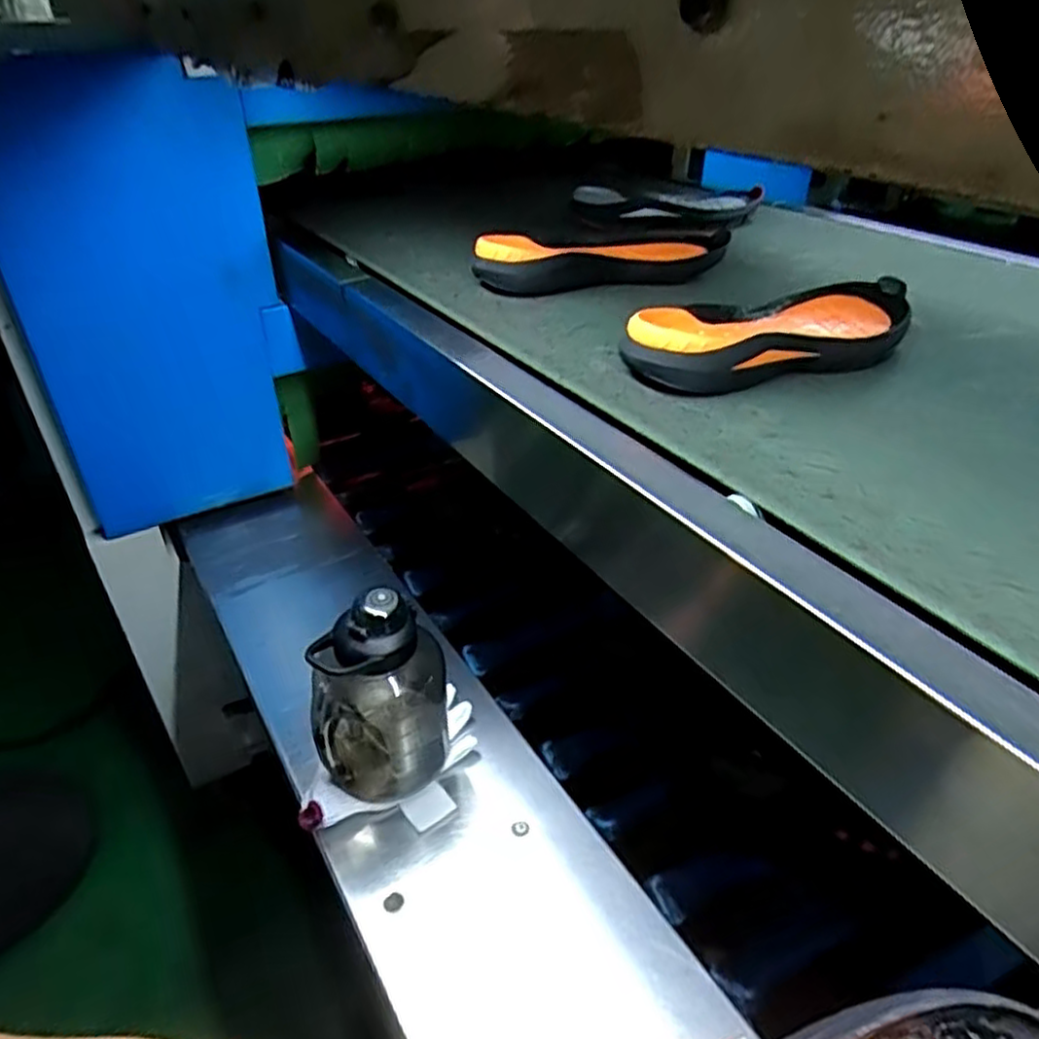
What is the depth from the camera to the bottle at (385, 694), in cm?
69.7
